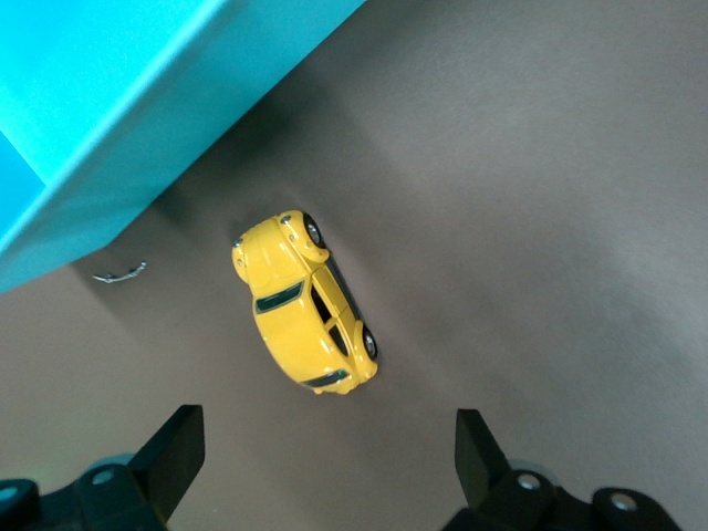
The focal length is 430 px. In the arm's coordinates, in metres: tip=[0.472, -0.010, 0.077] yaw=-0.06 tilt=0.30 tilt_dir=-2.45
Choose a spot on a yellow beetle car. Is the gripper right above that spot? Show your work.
Yellow beetle car: pixel (315, 334)
Where the gripper would land: (365, 351)
Error right in the image ≈ -0.021 m
Error up in the image ≈ 0.016 m
Image right, in the arm's axes = (cos(yaw), sin(yaw)) = (cos(-0.06), sin(-0.06)) = (0.998, -0.060)
Image up, in the arm's axes = (-sin(yaw), cos(yaw)) = (0.060, 0.998)
Move = error right × image right + error up × image up = -0.021 × (0.998, -0.060) + 0.016 × (0.060, 0.998) = (-0.020, 0.017) m
Goal = tip + move = (0.472, -0.010) + (-0.020, 0.017) = (0.452, 0.007) m
Length of the move = √((-0.020)² + 0.017²) = 0.026 m
Lined up (within 0.02 m)? 0.026 ≥ 0.02, so no
